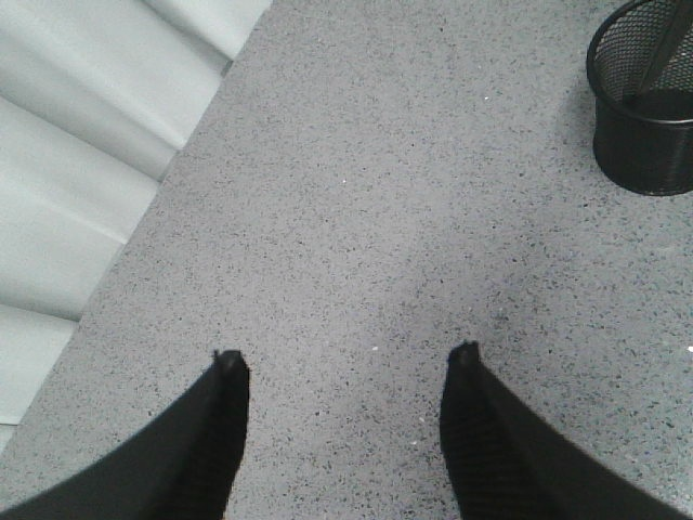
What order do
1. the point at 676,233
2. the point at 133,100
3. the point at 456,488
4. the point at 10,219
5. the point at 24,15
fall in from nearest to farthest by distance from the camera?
the point at 456,488 → the point at 676,233 → the point at 24,15 → the point at 10,219 → the point at 133,100

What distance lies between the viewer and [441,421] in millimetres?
115

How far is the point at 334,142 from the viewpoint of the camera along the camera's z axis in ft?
1.574

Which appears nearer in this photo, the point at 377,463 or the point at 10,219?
the point at 377,463

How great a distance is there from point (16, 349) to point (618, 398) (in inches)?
18.73

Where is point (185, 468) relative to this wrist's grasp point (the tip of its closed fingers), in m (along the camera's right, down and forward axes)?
(-0.021, -0.002, -0.044)

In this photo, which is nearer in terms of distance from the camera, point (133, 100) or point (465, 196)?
point (465, 196)

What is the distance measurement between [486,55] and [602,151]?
143 millimetres

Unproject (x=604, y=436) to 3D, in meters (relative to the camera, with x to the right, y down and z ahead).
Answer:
(0.152, 0.116, 0.318)

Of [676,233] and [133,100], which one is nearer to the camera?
[676,233]

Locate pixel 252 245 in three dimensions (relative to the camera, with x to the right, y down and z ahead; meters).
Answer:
(-0.084, 0.006, 0.472)

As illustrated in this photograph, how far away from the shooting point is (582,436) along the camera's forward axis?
0.323 metres

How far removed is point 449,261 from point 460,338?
0.190 ft

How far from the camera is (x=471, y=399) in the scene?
93 millimetres

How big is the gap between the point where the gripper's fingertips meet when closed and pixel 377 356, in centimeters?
28.0

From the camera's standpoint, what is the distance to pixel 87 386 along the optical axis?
48.3 cm

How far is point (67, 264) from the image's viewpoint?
503mm

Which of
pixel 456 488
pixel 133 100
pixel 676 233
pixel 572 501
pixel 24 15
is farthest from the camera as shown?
pixel 133 100

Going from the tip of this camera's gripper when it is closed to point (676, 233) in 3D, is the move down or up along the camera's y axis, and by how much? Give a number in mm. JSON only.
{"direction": "up", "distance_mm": 36}

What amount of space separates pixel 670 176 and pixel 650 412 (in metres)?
0.141

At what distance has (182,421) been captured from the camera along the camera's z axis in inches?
3.24

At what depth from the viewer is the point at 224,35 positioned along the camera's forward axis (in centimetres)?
55.4

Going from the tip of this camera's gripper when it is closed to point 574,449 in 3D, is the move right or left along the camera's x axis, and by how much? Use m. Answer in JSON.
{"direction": "right", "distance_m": 0.034}

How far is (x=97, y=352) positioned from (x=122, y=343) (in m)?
0.028

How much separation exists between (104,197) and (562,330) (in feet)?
1.312

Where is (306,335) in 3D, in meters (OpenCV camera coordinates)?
(-0.032, 0.076, 0.418)

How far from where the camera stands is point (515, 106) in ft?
1.389
